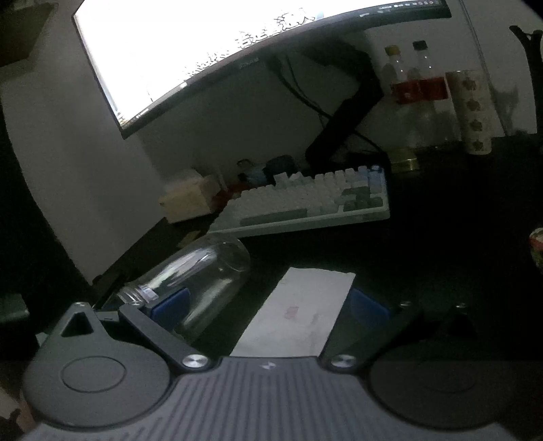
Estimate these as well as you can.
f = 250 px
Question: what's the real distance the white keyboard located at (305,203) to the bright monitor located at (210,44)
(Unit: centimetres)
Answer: 28.7

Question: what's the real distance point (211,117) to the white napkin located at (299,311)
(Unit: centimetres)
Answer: 57.6

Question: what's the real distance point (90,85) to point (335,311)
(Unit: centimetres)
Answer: 106.9

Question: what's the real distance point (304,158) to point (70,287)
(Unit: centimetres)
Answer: 124.2

